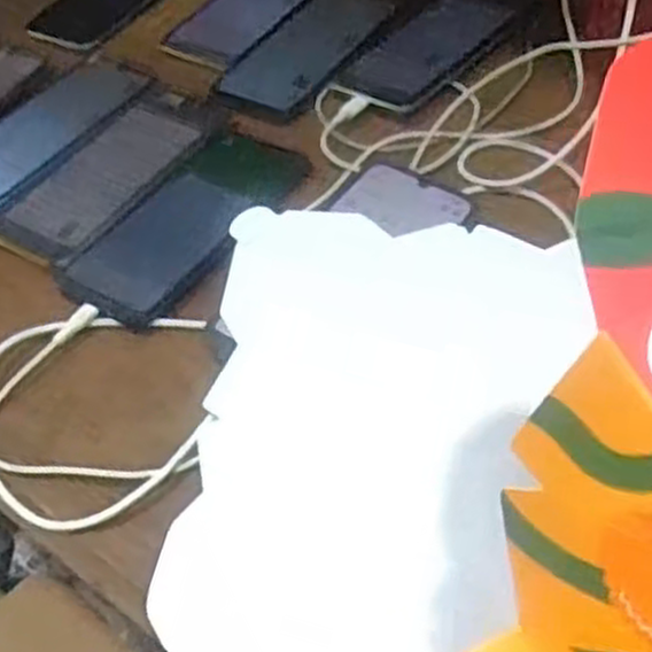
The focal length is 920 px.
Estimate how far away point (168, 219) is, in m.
0.56
